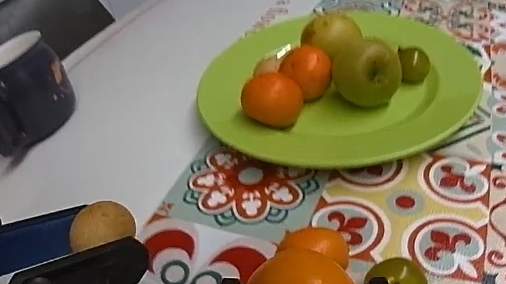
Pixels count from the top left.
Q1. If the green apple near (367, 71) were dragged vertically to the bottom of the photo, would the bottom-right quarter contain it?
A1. yes

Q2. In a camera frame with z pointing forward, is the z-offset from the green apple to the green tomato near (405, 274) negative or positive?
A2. negative

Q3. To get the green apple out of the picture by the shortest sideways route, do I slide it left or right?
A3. right

